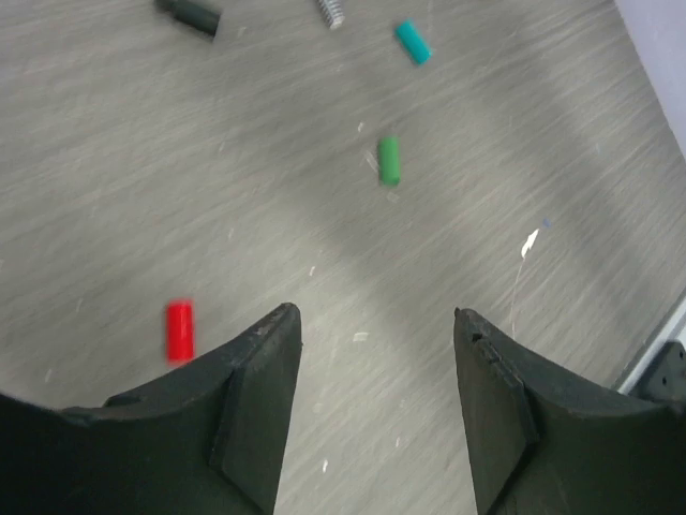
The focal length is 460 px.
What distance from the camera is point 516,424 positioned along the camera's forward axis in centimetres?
7.7

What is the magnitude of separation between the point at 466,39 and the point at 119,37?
0.249m

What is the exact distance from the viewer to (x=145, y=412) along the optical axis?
64 millimetres

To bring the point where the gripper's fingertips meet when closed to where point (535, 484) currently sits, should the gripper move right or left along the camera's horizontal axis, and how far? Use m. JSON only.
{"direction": "right", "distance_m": 0.018}

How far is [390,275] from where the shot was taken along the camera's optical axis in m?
0.302

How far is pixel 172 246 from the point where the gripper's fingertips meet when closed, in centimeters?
14.3

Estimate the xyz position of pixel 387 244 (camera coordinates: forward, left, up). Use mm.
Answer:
(304, -30, 9)

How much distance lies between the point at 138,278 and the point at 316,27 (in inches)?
7.59

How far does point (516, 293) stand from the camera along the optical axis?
13.66 inches

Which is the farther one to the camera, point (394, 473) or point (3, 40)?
point (394, 473)

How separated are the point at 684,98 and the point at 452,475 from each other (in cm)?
47.9

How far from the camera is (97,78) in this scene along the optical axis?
24.5 cm

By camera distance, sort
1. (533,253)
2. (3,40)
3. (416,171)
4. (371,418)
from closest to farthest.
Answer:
(3,40)
(371,418)
(416,171)
(533,253)

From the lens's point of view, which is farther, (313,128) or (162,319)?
(313,128)

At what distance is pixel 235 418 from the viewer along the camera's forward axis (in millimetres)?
86

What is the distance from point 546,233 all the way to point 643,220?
0.146 meters

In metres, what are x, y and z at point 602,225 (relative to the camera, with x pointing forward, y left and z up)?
(0.406, -0.239, 0.029)

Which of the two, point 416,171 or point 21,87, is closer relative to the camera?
point 21,87

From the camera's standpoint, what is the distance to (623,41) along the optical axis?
0.462 m

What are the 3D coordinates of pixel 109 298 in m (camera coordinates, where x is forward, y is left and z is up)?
(0.233, 0.112, -0.020)

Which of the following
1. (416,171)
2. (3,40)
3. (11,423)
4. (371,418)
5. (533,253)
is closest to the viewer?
(11,423)

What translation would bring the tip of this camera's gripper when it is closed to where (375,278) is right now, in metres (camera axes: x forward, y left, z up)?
(0.148, -0.011, 0.005)

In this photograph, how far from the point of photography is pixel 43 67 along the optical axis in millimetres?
236

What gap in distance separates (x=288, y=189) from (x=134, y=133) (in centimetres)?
8.5

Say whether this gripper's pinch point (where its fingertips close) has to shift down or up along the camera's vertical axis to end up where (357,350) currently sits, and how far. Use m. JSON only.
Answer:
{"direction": "down", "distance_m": 0.038}

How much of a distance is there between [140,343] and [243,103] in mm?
144

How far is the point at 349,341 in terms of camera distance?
28.3cm
